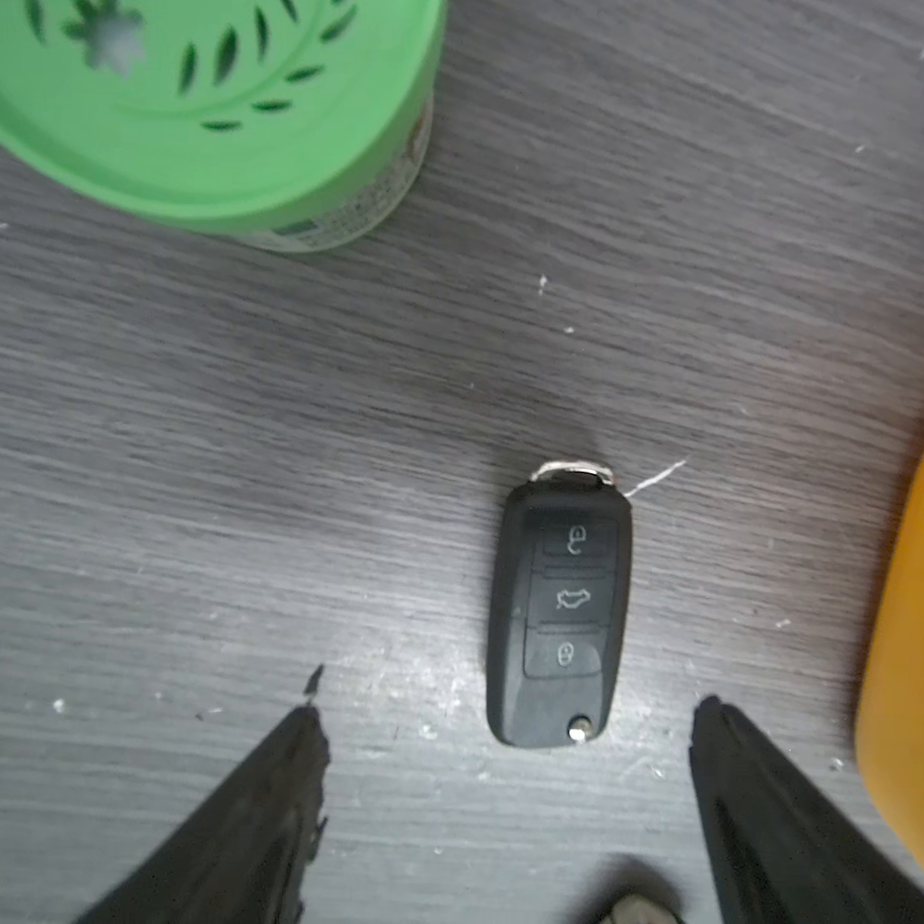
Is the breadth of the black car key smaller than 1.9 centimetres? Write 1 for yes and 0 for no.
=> 0
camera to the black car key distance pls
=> 12.4 centimetres or so.
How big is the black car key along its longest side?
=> I'd say 6.8 centimetres.
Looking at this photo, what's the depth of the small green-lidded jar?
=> Estimated at 6.7 centimetres.
